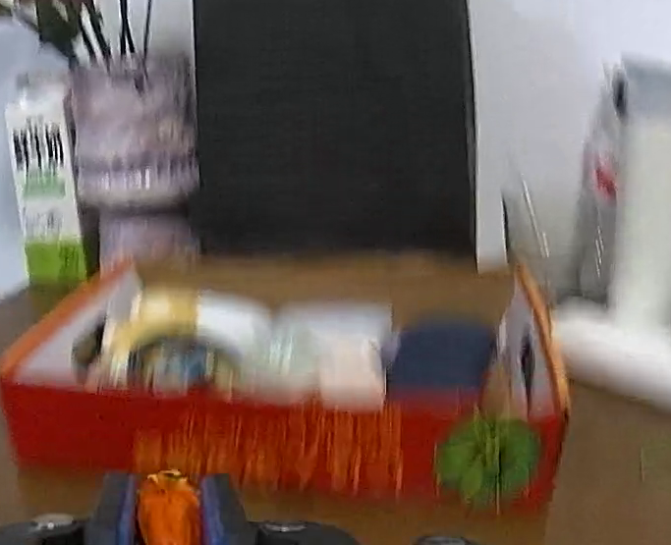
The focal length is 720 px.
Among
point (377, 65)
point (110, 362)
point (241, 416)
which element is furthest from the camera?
point (377, 65)

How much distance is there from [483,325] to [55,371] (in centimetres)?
30.7

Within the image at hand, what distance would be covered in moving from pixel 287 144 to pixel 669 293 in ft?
1.150

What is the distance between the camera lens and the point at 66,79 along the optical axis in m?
0.715

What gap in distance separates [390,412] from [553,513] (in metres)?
0.115

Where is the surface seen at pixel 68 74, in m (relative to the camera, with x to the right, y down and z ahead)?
(-0.257, -0.201, 0.673)

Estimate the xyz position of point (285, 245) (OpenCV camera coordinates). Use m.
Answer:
(-0.045, -0.024, 0.668)

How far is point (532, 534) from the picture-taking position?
1.193 ft

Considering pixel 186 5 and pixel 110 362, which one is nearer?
pixel 110 362

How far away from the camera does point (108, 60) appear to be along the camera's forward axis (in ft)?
2.111

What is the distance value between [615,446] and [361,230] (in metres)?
0.298

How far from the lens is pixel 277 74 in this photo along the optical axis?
0.626 meters

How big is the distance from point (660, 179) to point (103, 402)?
0.434 m

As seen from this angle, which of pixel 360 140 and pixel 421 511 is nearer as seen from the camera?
pixel 421 511

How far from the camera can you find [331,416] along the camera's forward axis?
0.368 m

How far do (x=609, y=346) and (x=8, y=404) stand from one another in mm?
419

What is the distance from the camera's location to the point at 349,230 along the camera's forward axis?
2.130ft

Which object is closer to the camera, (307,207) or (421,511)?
(421,511)

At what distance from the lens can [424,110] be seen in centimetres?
59.7

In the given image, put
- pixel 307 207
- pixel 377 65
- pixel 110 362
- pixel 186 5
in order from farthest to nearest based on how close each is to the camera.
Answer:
pixel 186 5 → pixel 307 207 → pixel 377 65 → pixel 110 362

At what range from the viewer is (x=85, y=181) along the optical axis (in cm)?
68.9

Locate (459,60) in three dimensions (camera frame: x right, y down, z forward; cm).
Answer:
(10.5, -17.0, 57.3)

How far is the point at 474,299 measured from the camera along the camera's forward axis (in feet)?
1.864
